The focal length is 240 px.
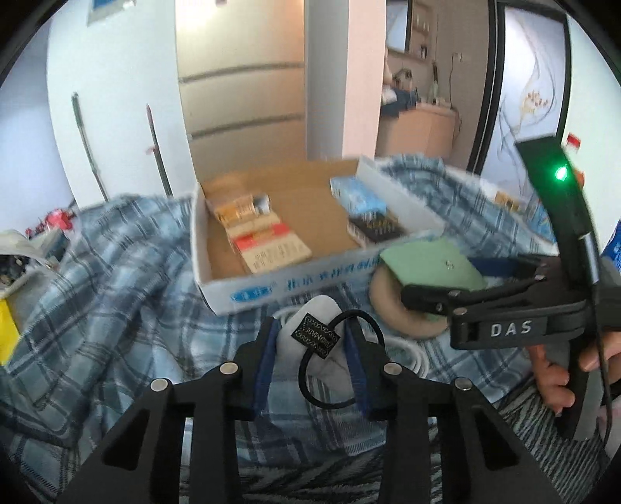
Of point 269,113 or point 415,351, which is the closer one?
point 415,351

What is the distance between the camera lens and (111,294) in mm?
166

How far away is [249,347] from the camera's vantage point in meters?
0.09

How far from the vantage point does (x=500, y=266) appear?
0.541ft

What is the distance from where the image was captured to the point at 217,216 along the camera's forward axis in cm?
22.2

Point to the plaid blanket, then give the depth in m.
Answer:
(116, 310), 0.150 m

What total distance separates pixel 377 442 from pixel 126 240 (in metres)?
0.31

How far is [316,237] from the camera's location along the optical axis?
0.26 m

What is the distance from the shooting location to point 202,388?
0.06 metres

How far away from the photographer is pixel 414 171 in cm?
35.2

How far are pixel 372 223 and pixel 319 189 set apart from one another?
124 millimetres

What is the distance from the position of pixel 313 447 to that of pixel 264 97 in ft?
3.48

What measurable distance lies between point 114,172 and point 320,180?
4.881 feet

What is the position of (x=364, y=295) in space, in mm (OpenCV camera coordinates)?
(48, 30, 206)

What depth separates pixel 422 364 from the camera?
0.15 meters

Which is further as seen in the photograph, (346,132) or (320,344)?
(346,132)

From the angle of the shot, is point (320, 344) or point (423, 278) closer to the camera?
point (320, 344)

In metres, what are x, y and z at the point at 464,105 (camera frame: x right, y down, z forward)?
(1.257, -1.275, 1.327)
